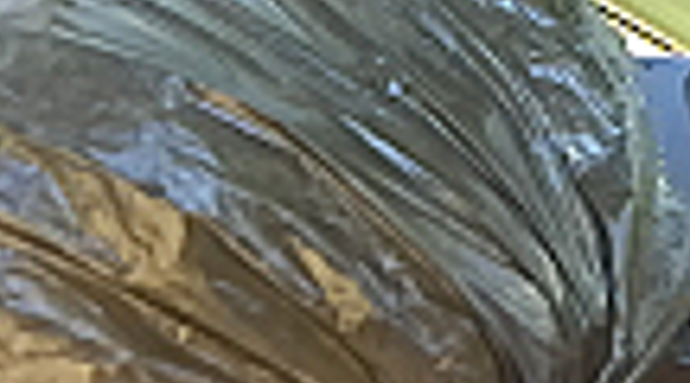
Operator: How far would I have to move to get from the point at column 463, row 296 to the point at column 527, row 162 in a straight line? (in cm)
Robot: 4.0 cm.
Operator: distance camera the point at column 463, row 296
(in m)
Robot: 0.115 m.
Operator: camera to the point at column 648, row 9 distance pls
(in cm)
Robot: 92.2 cm.
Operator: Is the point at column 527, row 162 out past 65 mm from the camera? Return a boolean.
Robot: True
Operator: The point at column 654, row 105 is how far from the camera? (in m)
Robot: 0.568 m.
